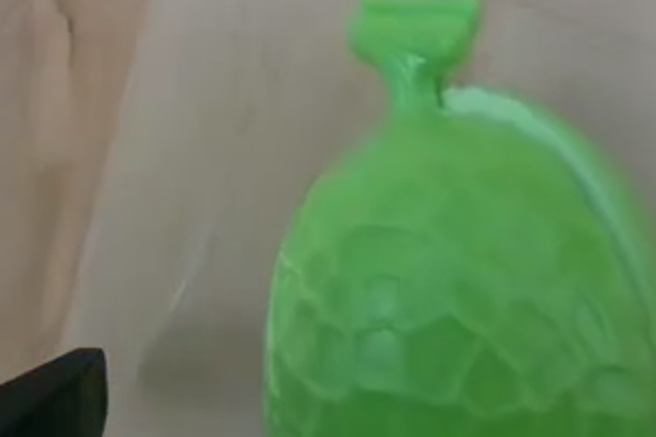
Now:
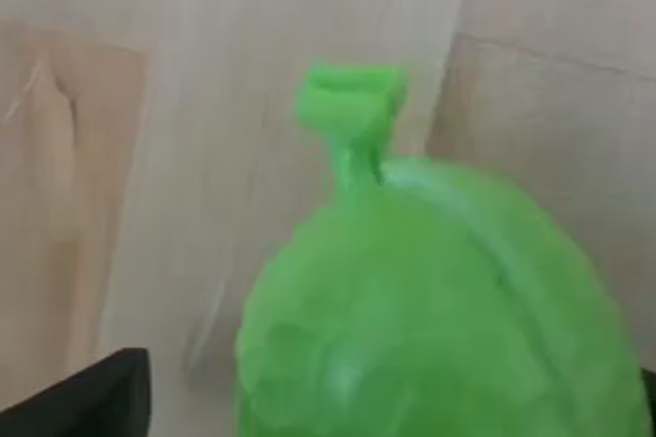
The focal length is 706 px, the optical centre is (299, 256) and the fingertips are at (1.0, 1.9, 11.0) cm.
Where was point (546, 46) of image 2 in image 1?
[555, 9]
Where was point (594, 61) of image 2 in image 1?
[602, 27]
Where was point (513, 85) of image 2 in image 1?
[520, 44]
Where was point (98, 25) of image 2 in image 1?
out of view
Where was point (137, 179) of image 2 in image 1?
[131, 109]
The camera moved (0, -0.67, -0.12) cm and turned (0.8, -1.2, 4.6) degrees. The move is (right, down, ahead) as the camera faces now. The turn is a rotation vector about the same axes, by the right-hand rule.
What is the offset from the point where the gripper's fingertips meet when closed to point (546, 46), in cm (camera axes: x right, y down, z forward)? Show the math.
Same point in image 1: (555, 9)
Lens distortion: small
With the camera's turn undone = (555, 9) rotated by (-0.8, 1.2, -4.6) degrees = (550, -2)
Parallax in y = -2 - 46 = -48 px
Pixels from centre = -2 - 256 = -258 px
Depth = (focal length · move down - pixels from centre · move ahead) / parallax = (706 · (-0.67) - (-258) · (-0.12)) / (-48) = (-473.02 - 30.96) / (-48) = -503.98 / (-48) = 10.5 cm
Right of the camera = (x - centre x) · depth / focal length = (546 - 299) · 10.5 / 706 = 3.7 cm
Down from the camera = (y - centre y) · depth / focal length = (46 - 256) · 10.5 / 706 = -3.1 cm
From the fingertips = (right, down, depth) - fingertips = (3.7, -3.1, 10.5) - (1.0, 1.9, 11.0) = (2.7, -5.0, -0.5) cm
If I closed now, would that point be between the fingertips? no
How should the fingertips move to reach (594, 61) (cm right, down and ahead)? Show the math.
Same point in image 1: (602, 27)
Lens distortion: small
With the camera's turn undone = (602, 27) rotated by (-0.8, 1.2, -4.6) degrees = (599, 12)
Parallax in y = 12 - 61 = -49 px
Pixels from centre = 12 - 256 = -244 px
Depth = (focal length · move down - pixels from centre · move ahead) / parallax = (706 · (-0.67) - (-244) · (-0.12)) / (-49) = (-473.02 - 29.28) / (-49) = -502.3 / (-49) = 10.3 cm
Right of the camera = (x - centre x) · depth / focal length = (594 - 299) · 10.3 / 706 = 4.3 cm
Down from the camera = (y - centre y) · depth / focal length = (61 - 256) · 10.3 / 706 = -2.8 cm
From the fingertips = (right, down, depth) - fingertips = (4.3, -2.8, 10.3) - (1.0, 1.9, 11.0) = (3.3, -4.7, -0.7) cm
If I closed now, would that point be between the fingertips? no
